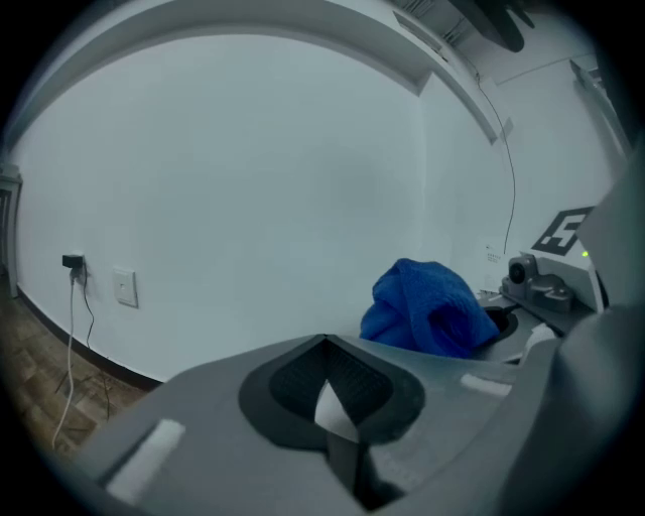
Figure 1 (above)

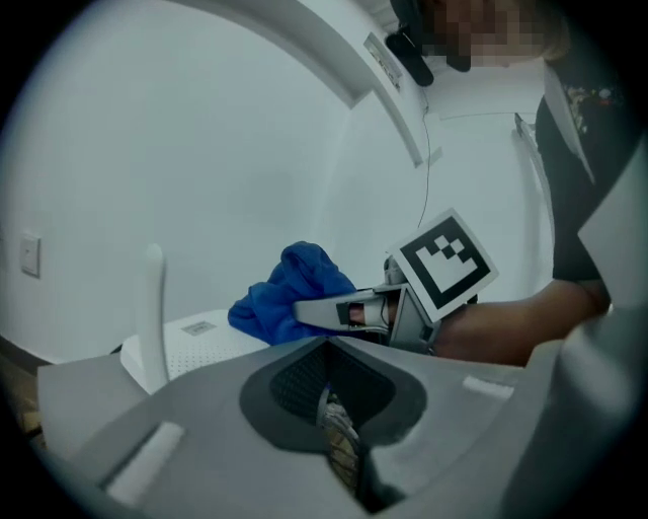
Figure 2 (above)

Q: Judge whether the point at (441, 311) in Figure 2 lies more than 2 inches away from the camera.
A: Yes
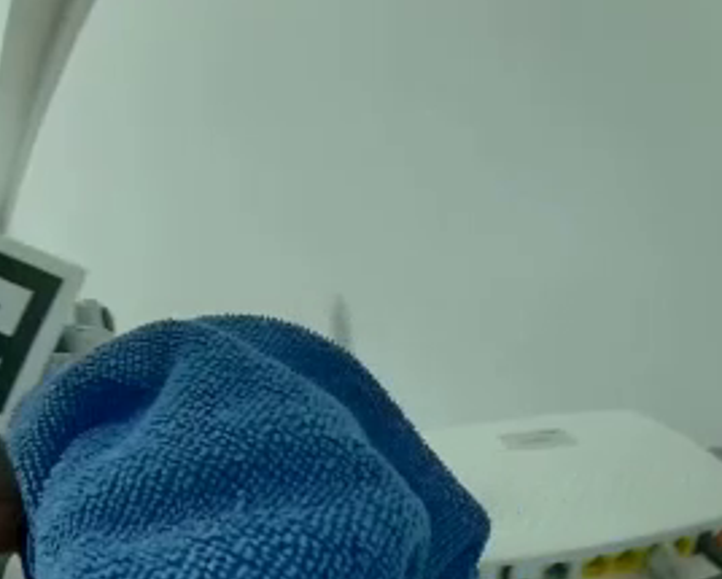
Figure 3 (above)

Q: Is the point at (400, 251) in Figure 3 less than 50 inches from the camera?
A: Yes
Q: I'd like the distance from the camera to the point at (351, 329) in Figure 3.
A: 24.7 inches.
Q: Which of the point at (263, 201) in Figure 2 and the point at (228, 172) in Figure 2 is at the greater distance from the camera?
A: I'd go with the point at (263, 201) in Figure 2.
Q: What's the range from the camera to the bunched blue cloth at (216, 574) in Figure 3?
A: Roughly 1.8 inches from the viewpoint.
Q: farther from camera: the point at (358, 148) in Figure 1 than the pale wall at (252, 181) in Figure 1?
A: Yes
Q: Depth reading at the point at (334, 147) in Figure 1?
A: Close to 14.0 inches.
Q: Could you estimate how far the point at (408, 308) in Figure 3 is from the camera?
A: I'd estimate 22.3 inches.
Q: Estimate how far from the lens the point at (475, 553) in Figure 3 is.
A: Maybe 3.8 inches.
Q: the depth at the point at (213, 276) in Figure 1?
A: It's 11.8 inches away.
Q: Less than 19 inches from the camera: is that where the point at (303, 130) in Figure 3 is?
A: No
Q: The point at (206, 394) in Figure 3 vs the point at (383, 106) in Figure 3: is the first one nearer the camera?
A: Yes
